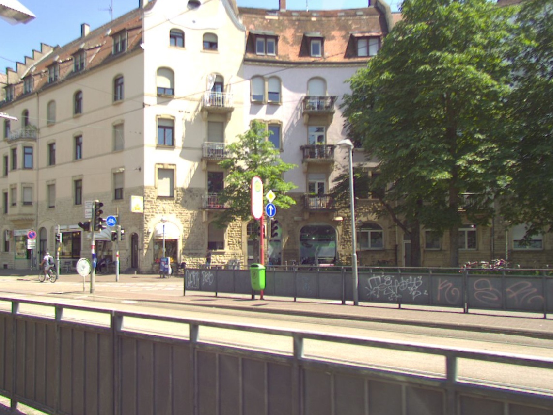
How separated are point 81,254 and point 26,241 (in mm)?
8091

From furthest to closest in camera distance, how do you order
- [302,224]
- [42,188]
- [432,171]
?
[42,188] → [302,224] → [432,171]

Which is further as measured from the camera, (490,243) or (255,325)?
(490,243)

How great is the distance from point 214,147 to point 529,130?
2009 cm

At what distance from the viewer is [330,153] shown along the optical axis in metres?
36.0

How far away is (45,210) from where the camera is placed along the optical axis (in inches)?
1511

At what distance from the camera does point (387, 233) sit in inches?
1433

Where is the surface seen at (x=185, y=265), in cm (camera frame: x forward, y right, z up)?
(3269, -626, -387)

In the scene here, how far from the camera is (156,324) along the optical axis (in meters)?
10.9

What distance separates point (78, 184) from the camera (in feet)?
118

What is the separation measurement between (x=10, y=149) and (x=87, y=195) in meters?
10.9

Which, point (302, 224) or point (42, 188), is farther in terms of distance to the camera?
point (42, 188)

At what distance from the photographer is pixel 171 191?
33.0 m

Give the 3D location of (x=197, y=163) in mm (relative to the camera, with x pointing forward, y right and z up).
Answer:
(33853, -5565, 3010)

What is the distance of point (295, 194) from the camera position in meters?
36.0

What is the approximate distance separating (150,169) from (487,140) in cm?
2033

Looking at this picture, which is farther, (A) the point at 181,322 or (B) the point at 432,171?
(B) the point at 432,171

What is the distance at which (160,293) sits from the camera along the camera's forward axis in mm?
22091

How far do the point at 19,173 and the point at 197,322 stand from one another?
3467 centimetres

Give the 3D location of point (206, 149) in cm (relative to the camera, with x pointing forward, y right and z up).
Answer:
(3419, -502, 404)

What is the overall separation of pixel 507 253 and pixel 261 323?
96.4 feet

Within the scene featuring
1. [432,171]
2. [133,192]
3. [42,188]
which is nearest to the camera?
[432,171]

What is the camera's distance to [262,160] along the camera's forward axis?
35563mm
